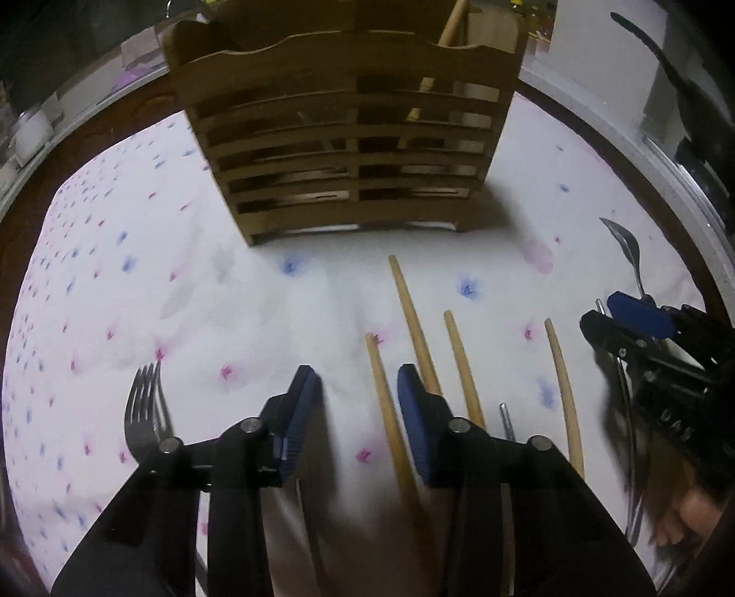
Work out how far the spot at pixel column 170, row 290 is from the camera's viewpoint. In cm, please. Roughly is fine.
About 15 centimeters.
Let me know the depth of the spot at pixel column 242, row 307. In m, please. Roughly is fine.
Its depth is about 0.14 meters.
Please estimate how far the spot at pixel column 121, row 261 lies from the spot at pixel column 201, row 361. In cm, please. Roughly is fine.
~13 centimeters
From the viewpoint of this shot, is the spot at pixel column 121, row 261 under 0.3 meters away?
yes
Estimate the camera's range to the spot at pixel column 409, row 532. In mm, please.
Estimated at 89 millimeters.
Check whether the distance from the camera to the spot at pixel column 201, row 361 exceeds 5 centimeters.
yes
